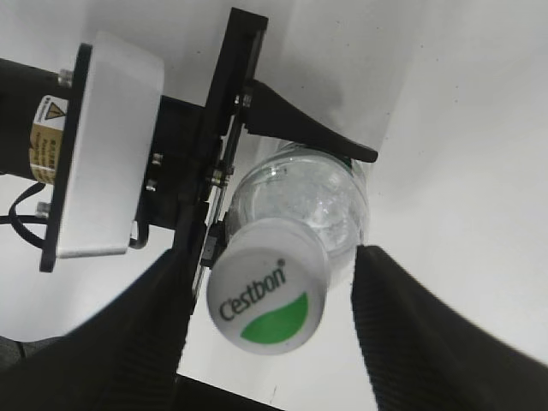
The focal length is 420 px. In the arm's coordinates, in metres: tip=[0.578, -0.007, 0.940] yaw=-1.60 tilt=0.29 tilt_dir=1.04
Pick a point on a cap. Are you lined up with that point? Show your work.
Cap: pixel (268, 286)
Spot straight below the gripper: (272, 277)
Offset right in the image ≈ 0.002 m
Offset up in the image ≈ 0.005 m, ignoring height (the point only appears below the landing spot because of the viewpoint)
Image right, in the arm's axes = (cos(yaw), sin(yaw)) = (cos(-1.60), sin(-1.60)) = (-0.029, -1.000)
Image up, in the arm's axes = (-sin(yaw), cos(yaw)) = (1.000, -0.029)
Move = offset right * image right + offset up * image up = 0.002 * (-0.029, -1.000) + 0.005 * (1.000, -0.029) = (0.005, -0.002) m
Goal = tip + move = (0.578, -0.007) + (0.005, -0.002) = (0.583, -0.009) m
Distance to move = sqrt(0.005^2 + (-0.002)^2) = 0.005 m
Lined up (within 0.02 m)? 0.005 < 0.02, so yes
